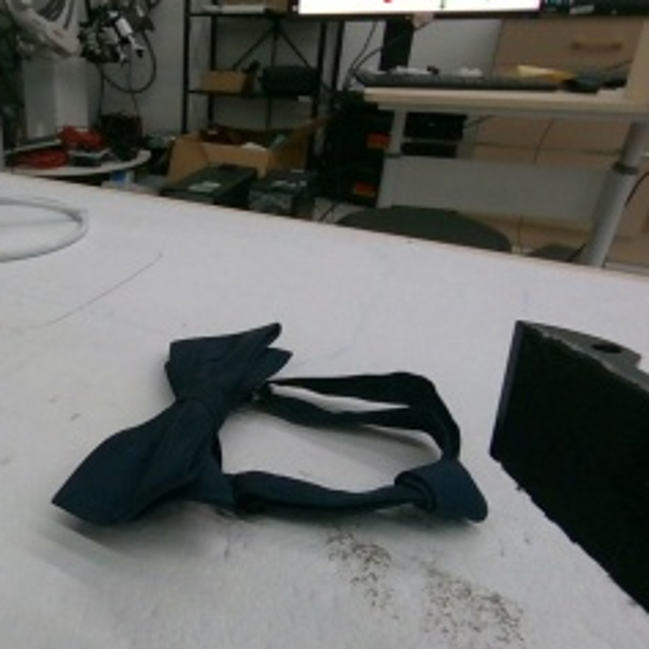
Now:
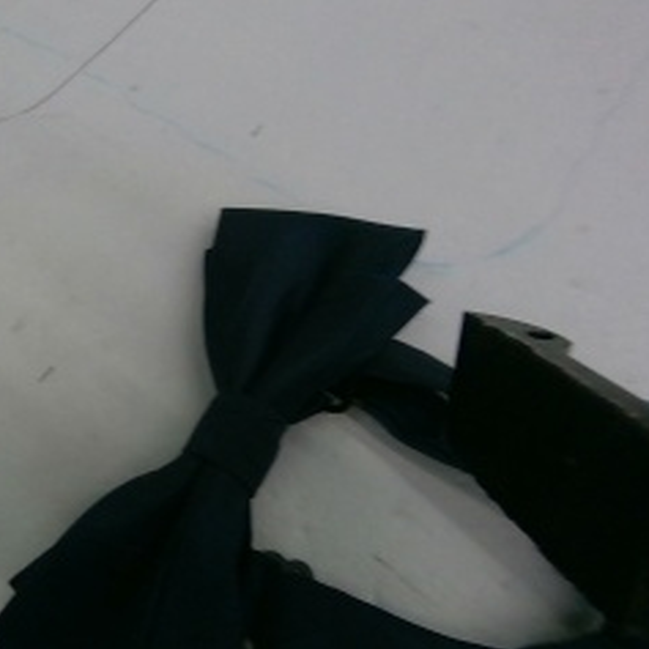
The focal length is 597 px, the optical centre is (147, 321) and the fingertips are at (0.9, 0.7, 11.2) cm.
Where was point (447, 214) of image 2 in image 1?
[297, 345]
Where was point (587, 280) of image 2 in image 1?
[380, 363]
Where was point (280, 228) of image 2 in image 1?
[204, 343]
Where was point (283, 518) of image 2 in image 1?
[238, 461]
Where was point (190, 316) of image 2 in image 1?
[159, 386]
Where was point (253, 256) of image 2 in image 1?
[191, 352]
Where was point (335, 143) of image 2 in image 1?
[228, 326]
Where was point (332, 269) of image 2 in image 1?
[234, 345]
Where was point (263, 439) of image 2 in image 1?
[215, 398]
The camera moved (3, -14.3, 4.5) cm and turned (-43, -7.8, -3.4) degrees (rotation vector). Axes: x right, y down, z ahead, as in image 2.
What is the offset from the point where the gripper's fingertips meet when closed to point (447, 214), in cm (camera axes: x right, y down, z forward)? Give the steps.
Same point in image 1: (297, 345)
Lens distortion: small
Corrected for the turn = (297, 345) rotated by (43, 7.8, 3.4) degrees = (471, -190)
Shift in y = -190 - 214 = -404 px
Pixels from centre = -190 - 321 = -511 px
Depth = (focal length * move down - pixels from centre * move ahead) / shift = (597 * (-14.3) - (-511) * 4.5) / (-404) = (-8537.1 - (-2299.5)) / (-404) = -6237.6 / (-404) = 15.4 cm
Right of the camera = (x - centre x) * depth / focal length = (447 - 147) * 15.4 / 597 = 7.7 cm
Down from the camera = (y - centre y) * depth / focal length = (214 - 321) * 15.4 / 597 = -2.8 cm
Offset = (right, down, depth) - fingertips = (7.7, -2.8, 15.4) - (0.9, 0.7, 11.2) = (6.8, -3.5, 4.2) cm
Is that point where the fingertips would close? no
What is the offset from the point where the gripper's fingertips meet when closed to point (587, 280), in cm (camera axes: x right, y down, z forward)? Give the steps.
Same point in image 1: (380, 363)
Lens distortion: small
Corrected for the turn = (380, 363) rotated by (43, 7.8, 3.4) degrees = (580, -156)
Shift in y = -156 - 280 = -436 px
Pixels from centre = -156 - 321 = -477 px
Depth = (focal length * move down - pixels from centre * move ahead) / shift = (597 * (-14.3) - (-477) * 4.5) / (-436) = (-8537.1 - (-2146.5)) / (-436) = -6390.6 / (-436) = 14.7 cm
Right of the camera = (x - centre x) * depth / focal length = (587 - 147) * 14.7 / 597 = 10.8 cm
Down from the camera = (y - centre y) * depth / focal length = (280 - 321) * 14.7 / 597 = -1.0 cm
Offset = (right, down, depth) - fingertips = (10.8, -1.0, 14.7) - (0.9, 0.7, 11.2) = (9.9, -1.7, 3.5) cm
Is that point where the fingertips would close? no
